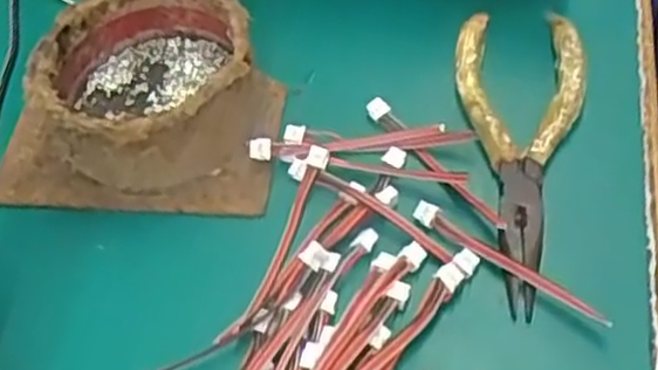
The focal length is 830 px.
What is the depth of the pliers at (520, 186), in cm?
31.9
